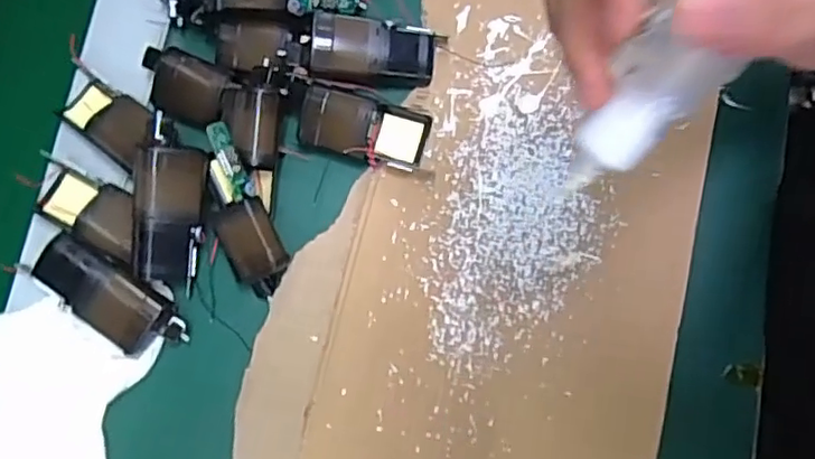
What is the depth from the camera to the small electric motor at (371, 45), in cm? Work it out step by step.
Edge pixels: (309, 43), (434, 61)
Real size across the view ≈ 7.7 cm
Size in the image = √((434 - 309)² + (61 - 43)²) = 126 px
Focal length ≈ 660 px
Distance = focal length × real size / size in the image = 660 × 7.7 / 126 = 40.3 cm
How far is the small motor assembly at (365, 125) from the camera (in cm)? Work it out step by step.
Edge pixels: (299, 109), (427, 139)
Real size across the view ≈ 7.9 cm
Size in the image = √((427 - 299)² + (139 - 109)²) = 131 px
Distance = focal length × real size / size in the image = 660 × 7.9 / 131 = 39.8 cm
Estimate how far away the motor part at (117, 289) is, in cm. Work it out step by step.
Edge pixels: (53, 238), (188, 342)
Real size across the view ≈ 9.7 cm
Size in the image = √((188 - 53)² + (342 - 238)²) = 170 px
Distance = focal length × real size / size in the image = 660 × 9.7 / 170 = 37.7 cm
